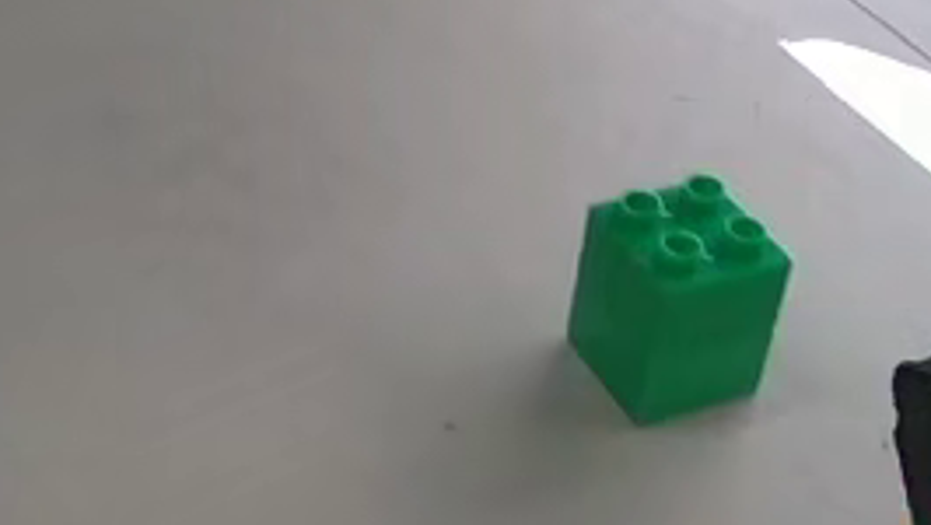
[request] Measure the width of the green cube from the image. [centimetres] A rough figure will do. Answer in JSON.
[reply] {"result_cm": 4}
